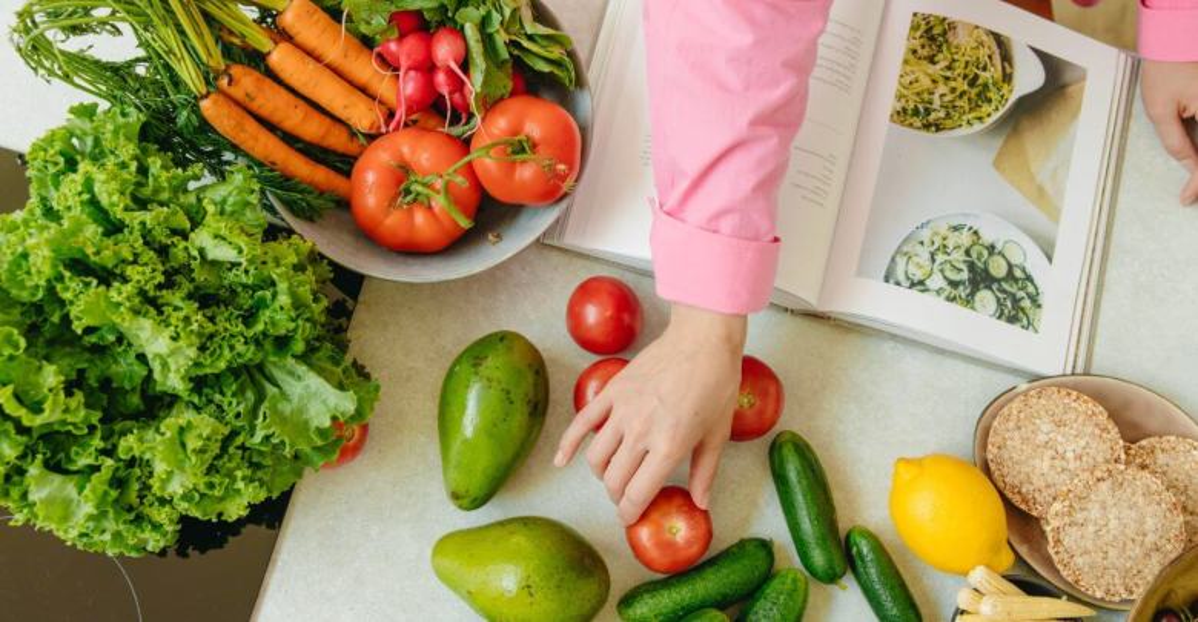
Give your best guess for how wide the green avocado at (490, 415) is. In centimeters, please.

7.5

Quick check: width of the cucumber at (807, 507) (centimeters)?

3.7

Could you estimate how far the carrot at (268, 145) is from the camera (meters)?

0.981

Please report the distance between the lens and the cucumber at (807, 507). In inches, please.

39.6

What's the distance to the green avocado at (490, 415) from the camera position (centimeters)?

97.6

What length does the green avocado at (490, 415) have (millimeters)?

134

